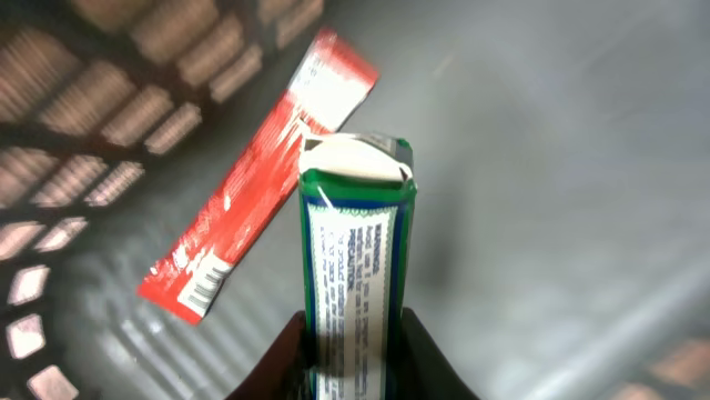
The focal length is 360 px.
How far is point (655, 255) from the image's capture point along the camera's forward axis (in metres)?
0.189

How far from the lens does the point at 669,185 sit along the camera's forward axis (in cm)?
18.7

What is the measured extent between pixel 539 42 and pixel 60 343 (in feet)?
0.934

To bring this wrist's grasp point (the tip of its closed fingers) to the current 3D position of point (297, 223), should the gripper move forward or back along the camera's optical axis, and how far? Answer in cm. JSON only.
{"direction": "forward", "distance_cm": 9.1}

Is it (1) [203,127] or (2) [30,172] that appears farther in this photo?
(1) [203,127]

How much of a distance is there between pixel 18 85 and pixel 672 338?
273 mm

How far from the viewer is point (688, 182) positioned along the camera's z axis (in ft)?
0.613

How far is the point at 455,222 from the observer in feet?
0.617

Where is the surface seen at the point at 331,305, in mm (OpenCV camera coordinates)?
(-5, 21, 72)

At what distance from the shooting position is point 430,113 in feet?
0.601

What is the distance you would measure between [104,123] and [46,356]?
0.418 feet

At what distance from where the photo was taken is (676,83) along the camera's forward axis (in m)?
0.184

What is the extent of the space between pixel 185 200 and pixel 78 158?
5.9 centimetres

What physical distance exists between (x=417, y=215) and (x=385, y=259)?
0.121 metres

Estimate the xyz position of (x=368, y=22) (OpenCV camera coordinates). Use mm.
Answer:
(6, -88, 177)

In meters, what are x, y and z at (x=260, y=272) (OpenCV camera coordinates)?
(-0.050, 0.037, 0.188)

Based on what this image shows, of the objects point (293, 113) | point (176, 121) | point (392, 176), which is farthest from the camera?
point (293, 113)

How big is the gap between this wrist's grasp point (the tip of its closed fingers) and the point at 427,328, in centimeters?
11.0

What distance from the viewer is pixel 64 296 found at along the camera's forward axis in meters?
0.181

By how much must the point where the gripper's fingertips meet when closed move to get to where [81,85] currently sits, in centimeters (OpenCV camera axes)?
(-7.8, -6.7, 0.7)

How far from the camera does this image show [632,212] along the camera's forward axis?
0.188m

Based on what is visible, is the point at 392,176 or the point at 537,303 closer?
the point at 392,176

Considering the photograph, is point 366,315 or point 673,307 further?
point 673,307

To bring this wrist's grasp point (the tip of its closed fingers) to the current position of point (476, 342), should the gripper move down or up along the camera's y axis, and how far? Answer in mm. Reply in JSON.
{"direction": "down", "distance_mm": 43}

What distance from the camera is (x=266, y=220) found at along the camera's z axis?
18.1 centimetres

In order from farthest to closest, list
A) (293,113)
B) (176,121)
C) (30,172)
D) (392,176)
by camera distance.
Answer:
(293,113), (176,121), (30,172), (392,176)
